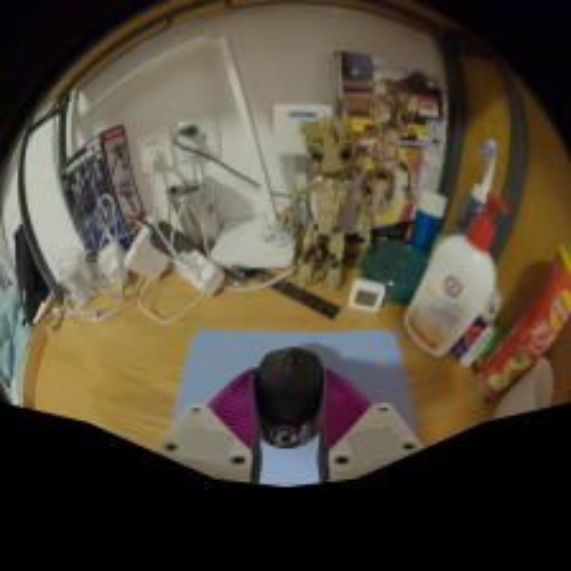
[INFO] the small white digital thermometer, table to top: 41 millimetres
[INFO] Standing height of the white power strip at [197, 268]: 42 millimetres
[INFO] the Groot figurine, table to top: 221 millimetres
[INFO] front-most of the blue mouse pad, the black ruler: the blue mouse pad
